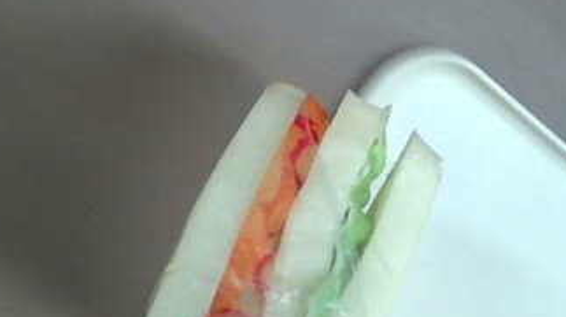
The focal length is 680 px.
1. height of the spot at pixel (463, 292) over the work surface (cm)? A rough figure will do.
0 centimetres.
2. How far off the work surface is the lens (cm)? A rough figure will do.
32 centimetres.
